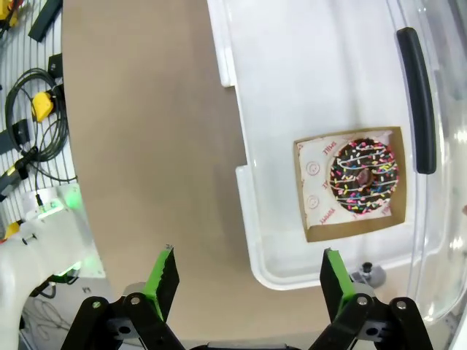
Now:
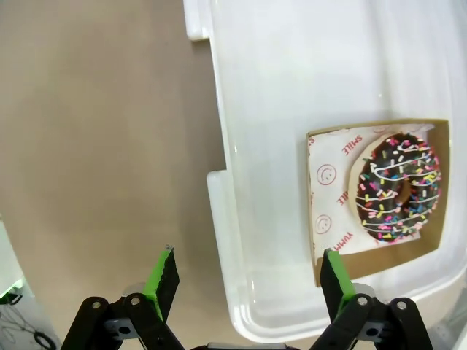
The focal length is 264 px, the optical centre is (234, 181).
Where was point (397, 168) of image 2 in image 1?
[355, 161]
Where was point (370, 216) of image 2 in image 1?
[339, 193]
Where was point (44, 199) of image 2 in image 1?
[124, 187]
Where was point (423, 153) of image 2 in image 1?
[377, 150]
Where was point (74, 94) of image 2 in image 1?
[148, 118]
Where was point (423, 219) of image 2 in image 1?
[384, 197]
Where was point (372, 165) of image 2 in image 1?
[338, 159]
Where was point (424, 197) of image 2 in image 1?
[382, 181]
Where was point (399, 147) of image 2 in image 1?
[357, 147]
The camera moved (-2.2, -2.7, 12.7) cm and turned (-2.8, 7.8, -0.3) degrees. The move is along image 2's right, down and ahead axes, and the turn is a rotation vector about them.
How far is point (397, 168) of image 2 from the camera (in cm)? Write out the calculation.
In image 1: (355, 161)
Lens distortion: too large to triangulate
Estimated depth ~ 17.6 cm
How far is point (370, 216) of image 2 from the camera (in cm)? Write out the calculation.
In image 1: (339, 193)
Lens distortion: too large to triangulate
Estimated depth ~ 18.8 cm
